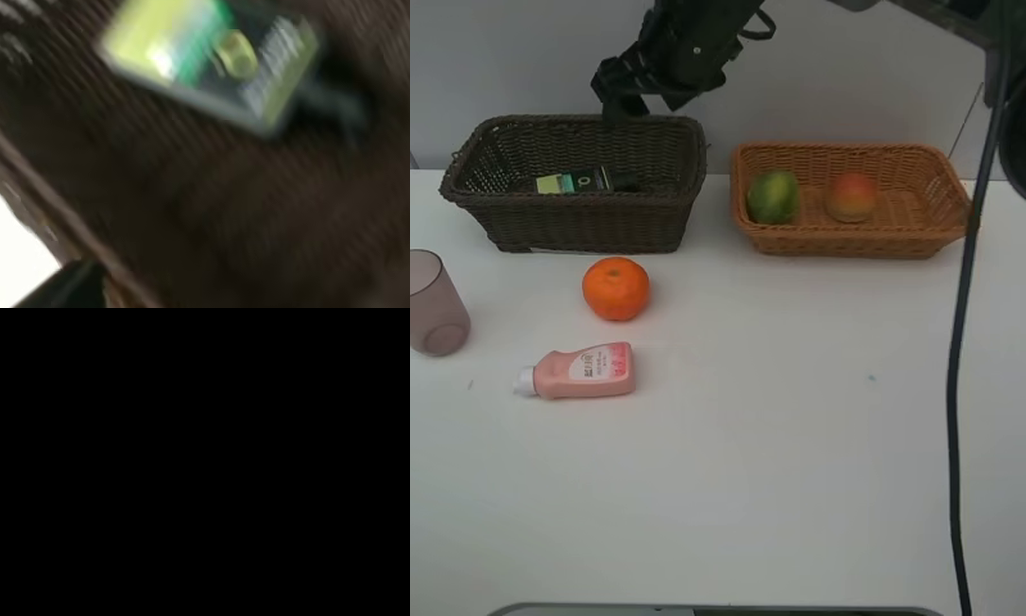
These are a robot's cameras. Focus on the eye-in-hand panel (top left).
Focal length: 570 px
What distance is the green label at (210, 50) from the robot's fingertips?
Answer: Around 19.8 cm to the green label at (210, 50).
